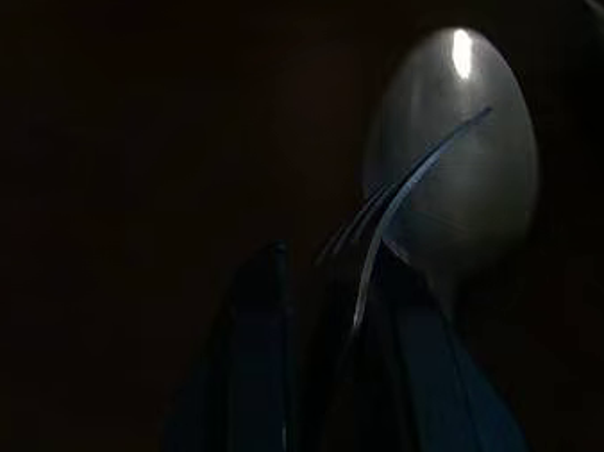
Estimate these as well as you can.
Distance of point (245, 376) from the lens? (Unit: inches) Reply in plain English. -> Seen from the camera, point (245, 376) lies at a depth of 3.0 in.
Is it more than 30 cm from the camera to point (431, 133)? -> no
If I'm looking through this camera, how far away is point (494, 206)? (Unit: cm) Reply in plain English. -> The camera is separated from point (494, 206) by 13.0 cm.
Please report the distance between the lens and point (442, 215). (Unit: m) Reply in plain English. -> Point (442, 215) appears at a camera distance of 0.129 m.
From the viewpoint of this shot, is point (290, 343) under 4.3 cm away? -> no
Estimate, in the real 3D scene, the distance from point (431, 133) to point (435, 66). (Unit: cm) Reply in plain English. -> Straight-line distance, point (431, 133) to point (435, 66): 1.5 cm.
